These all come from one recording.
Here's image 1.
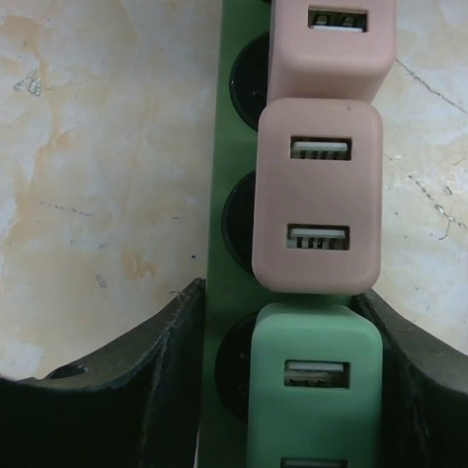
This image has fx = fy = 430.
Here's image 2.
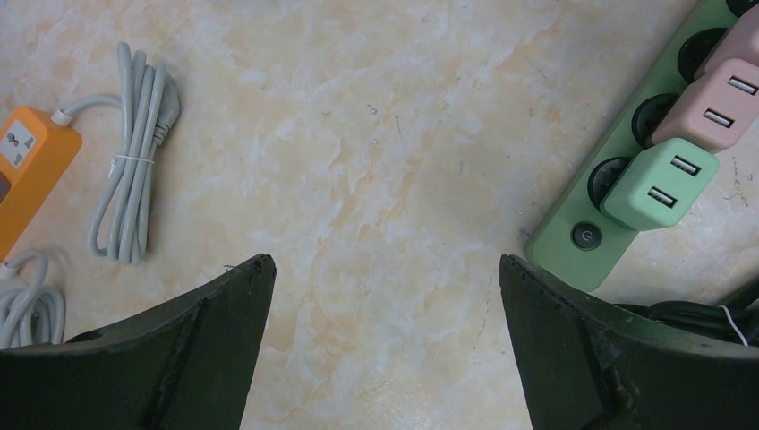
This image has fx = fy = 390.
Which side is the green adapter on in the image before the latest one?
right

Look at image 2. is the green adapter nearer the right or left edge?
right

